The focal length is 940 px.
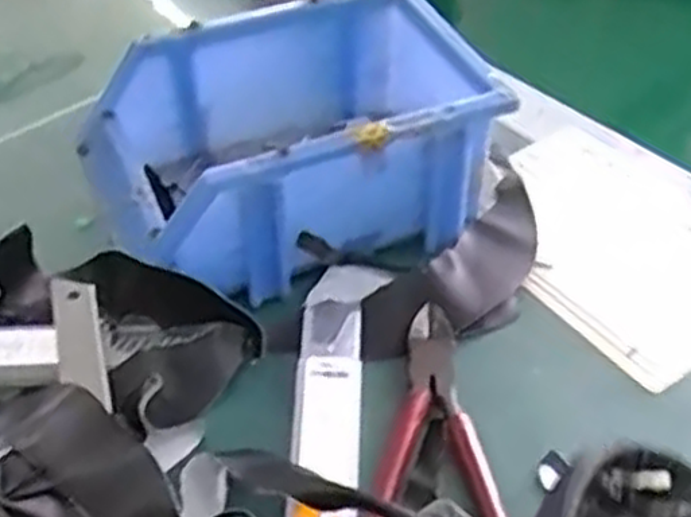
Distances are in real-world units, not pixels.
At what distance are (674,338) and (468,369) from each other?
3.73 inches

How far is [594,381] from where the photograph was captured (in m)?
0.394

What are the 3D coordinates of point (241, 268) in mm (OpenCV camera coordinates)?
(-45, 4, 410)

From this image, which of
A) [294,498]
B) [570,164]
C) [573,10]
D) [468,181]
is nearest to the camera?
[294,498]

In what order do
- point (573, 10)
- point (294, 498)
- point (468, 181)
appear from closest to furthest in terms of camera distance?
point (294, 498)
point (468, 181)
point (573, 10)

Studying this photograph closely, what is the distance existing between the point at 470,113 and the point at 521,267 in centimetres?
8.2

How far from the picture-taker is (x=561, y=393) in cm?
38.8

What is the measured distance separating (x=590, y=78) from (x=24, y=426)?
59.4 cm

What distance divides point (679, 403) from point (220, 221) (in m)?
0.201

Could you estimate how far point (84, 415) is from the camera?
34.9cm

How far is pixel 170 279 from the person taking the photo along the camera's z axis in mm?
396

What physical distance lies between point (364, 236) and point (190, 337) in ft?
0.314

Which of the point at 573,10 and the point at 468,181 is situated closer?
the point at 468,181

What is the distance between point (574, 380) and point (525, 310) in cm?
4.0

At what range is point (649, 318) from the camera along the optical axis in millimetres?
421

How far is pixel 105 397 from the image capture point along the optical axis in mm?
366

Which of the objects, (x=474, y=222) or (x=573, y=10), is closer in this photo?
(x=474, y=222)

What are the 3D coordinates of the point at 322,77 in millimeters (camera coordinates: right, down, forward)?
(-12, -96, 502)

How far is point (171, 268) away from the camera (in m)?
0.387

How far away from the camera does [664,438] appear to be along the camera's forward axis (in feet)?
1.238

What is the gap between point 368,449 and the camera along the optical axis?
359 millimetres

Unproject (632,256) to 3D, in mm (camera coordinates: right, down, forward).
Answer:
(136, -1, 450)

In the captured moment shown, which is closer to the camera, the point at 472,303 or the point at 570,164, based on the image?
the point at 472,303
